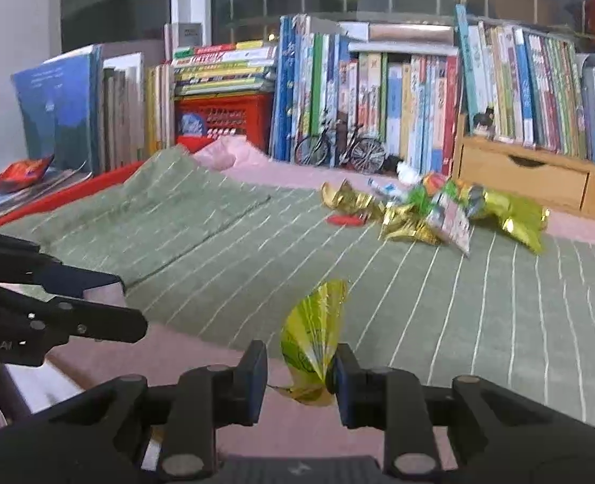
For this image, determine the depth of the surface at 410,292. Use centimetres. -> The surface at 410,292 sits about 35.1 centimetres away.
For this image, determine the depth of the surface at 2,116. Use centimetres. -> The surface at 2,116 sits about 57.9 centimetres away.
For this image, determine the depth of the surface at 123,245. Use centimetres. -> The surface at 123,245 sits about 42.9 centimetres away.
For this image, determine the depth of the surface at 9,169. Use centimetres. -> The surface at 9,169 sits about 52.6 centimetres away.
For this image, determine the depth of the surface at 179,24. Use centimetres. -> The surface at 179,24 sits about 90.3 centimetres away.
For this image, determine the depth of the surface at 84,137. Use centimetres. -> The surface at 84,137 sits about 57.6 centimetres away.
